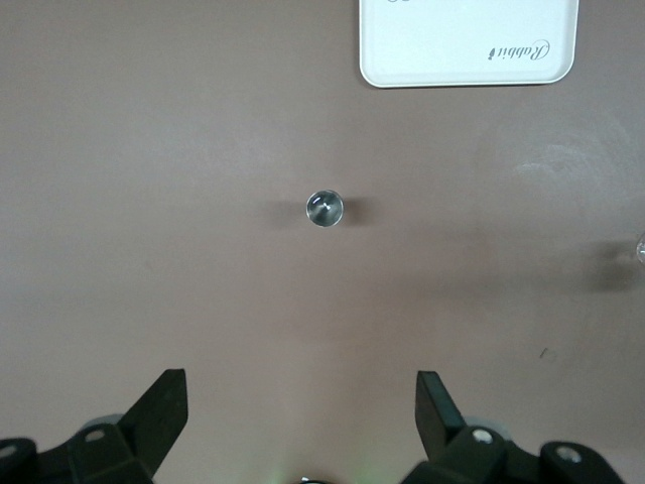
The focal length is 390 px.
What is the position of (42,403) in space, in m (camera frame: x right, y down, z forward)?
(-0.513, 0.285, 0.702)

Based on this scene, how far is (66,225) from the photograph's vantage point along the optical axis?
64.5 centimetres

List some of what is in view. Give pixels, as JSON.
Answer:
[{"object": "metal jigger", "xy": [324, 210]}]

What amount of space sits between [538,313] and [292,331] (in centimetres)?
40.4

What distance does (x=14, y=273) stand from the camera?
26.11 inches

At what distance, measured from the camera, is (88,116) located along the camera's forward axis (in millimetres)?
614

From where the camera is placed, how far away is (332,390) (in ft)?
2.199

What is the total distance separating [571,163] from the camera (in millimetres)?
590

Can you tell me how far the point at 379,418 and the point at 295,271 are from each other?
0.972 feet

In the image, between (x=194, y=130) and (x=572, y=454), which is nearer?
(x=572, y=454)

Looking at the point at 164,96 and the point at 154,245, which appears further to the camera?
the point at 154,245

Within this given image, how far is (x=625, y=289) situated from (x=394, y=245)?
0.375 m

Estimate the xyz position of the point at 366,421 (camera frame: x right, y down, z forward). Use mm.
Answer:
(71, 305, 677)

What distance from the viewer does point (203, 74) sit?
0.595 meters

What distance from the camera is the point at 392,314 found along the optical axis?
25.30 inches

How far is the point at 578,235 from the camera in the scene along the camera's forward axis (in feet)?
1.993

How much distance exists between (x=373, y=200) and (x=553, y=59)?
33.0 centimetres

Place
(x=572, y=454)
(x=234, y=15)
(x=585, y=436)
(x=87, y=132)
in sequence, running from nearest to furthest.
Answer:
(x=572, y=454) → (x=234, y=15) → (x=87, y=132) → (x=585, y=436)
